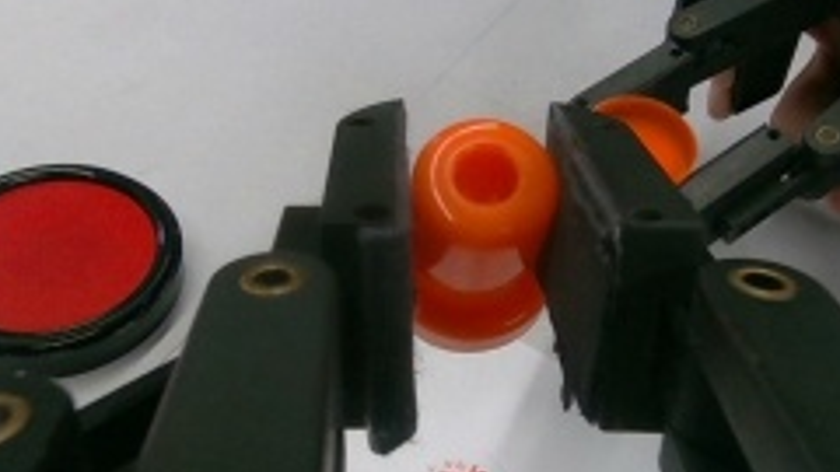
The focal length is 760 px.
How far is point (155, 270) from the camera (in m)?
0.206
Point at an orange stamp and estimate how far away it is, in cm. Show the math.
Location: (484, 232)
Edge pixels: (486, 120), (486, 347)
Span in pixels = 347 - 120 = 227 px
True span ≈ 3.1 cm
Depth = focal length * true span / span in pixels = 760 * 3.1 / 227 = 10.4 cm
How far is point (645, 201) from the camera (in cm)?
8.3
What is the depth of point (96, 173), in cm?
22.6
